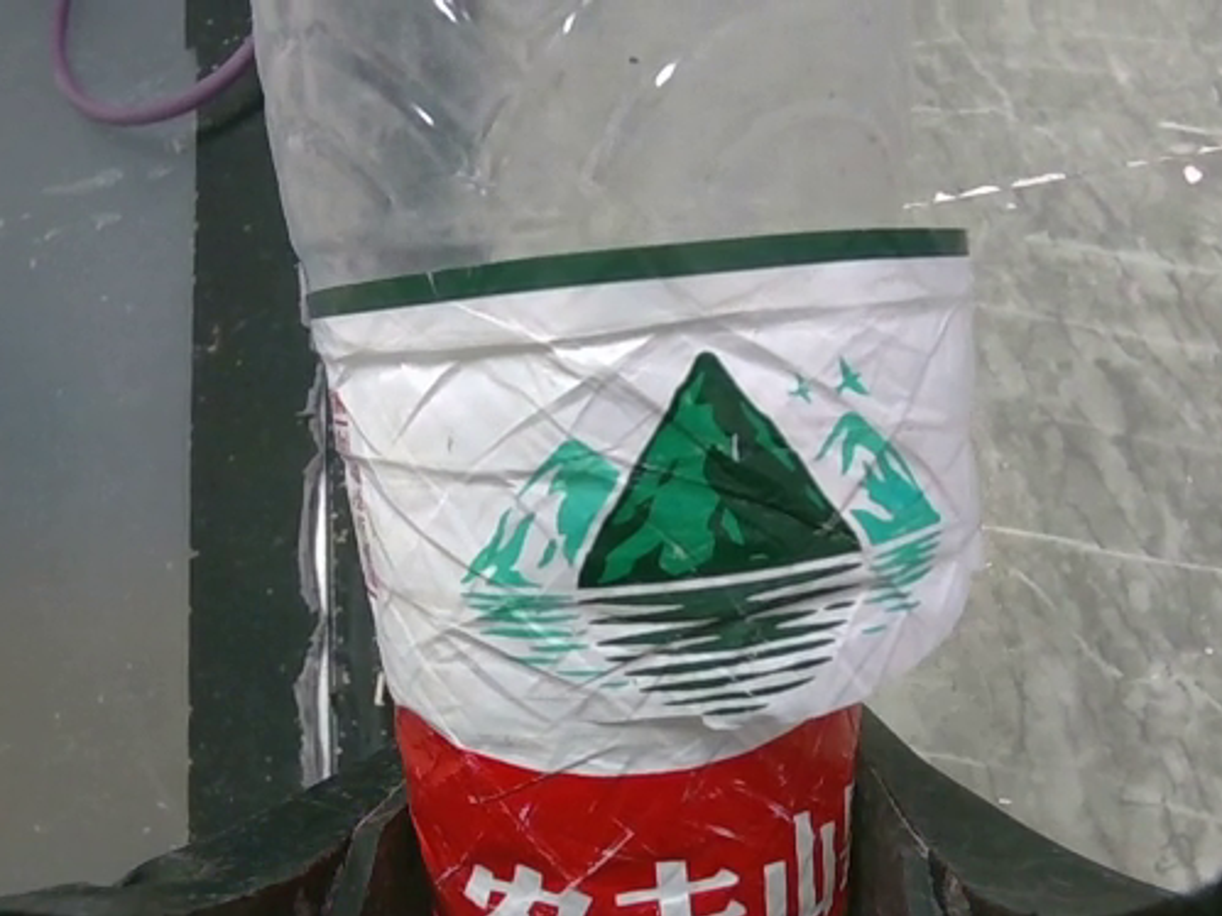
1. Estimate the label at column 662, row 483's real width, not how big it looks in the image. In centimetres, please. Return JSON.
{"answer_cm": 5.3}
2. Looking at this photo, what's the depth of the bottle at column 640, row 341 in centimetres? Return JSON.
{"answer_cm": 6.7}
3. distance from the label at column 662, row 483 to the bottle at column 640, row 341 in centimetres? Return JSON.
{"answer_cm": 1.0}
